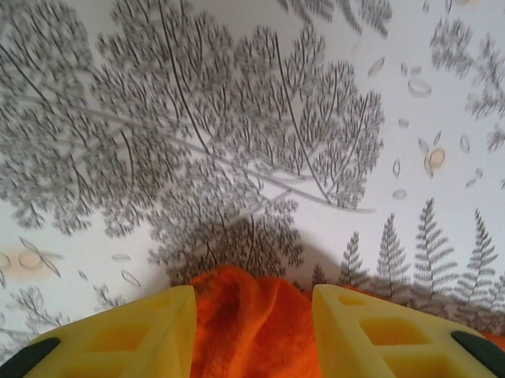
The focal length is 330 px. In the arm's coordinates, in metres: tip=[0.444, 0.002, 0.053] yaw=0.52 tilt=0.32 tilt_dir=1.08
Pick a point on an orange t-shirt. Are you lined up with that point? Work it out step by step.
Orange t-shirt: at (250, 332)
Where the gripper would land: (236, 259)
Gap right in the image: about 0.001 m
Gap up in the image: about -0.022 m
Image right, in the arm's axes = (cos(yaw), sin(yaw)) = (cos(0.52), sin(0.52)) = (0.868, 0.497)
Image up, in the arm's axes = (-sin(yaw), cos(yaw)) = (-0.497, 0.868)
Move = gap right * image right + gap up * image up = 0.001 * (0.868, 0.497) + (-0.022) * (-0.497, 0.868) = (0.012, -0.019) m
Goal = tip + move = (0.444, 0.002) + (0.012, -0.019) = (0.456, -0.017) m
Length of the move = sqrt(0.012^2 + (-0.019)^2) = 0.022 m
Lined up (within 0.02 m)? 0.022 >= 0.02, so no
